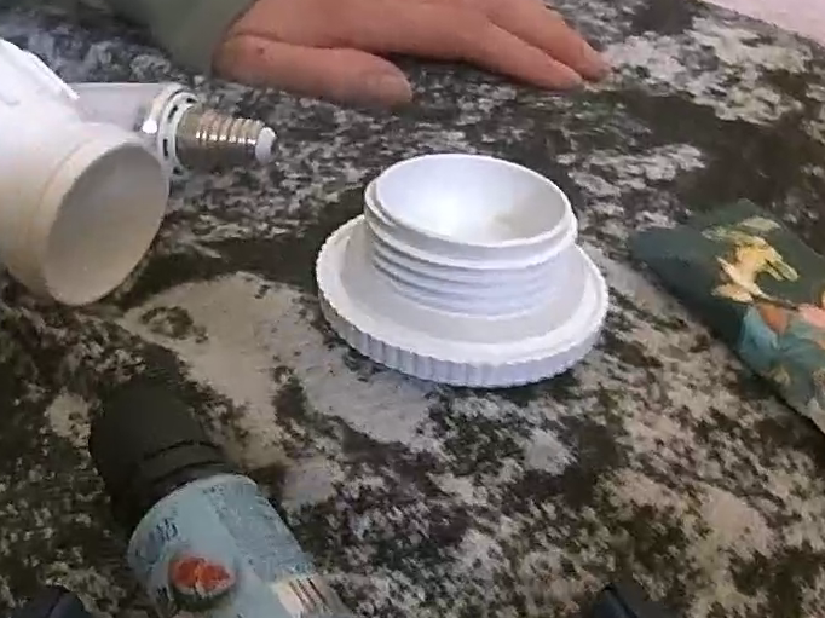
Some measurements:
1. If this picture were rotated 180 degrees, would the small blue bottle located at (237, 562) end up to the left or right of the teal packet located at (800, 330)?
right
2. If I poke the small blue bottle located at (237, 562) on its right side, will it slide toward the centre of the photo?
no
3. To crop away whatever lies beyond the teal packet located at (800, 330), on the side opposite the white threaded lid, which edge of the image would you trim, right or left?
right
